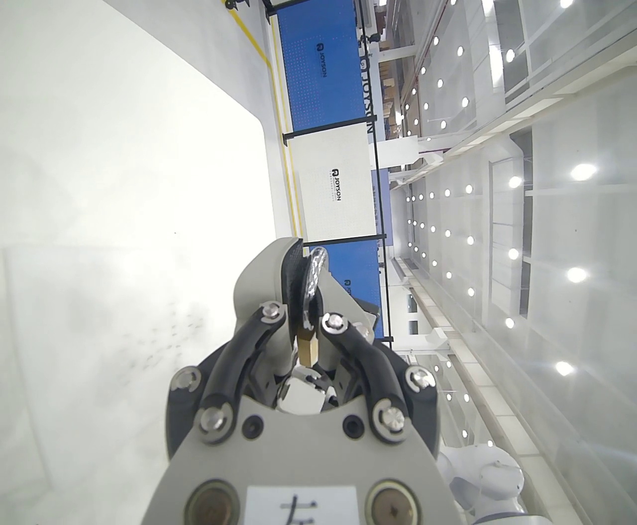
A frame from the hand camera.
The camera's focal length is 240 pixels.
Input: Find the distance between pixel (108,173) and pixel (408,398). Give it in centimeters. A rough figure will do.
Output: 31 centimeters
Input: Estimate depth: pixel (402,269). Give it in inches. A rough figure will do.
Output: 285 inches
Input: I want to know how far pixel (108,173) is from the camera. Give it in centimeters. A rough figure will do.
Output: 23 centimeters
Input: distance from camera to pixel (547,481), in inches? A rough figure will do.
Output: 122 inches
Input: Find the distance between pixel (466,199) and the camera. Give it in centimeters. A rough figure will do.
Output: 563 centimeters
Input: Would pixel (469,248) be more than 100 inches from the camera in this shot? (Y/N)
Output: Y
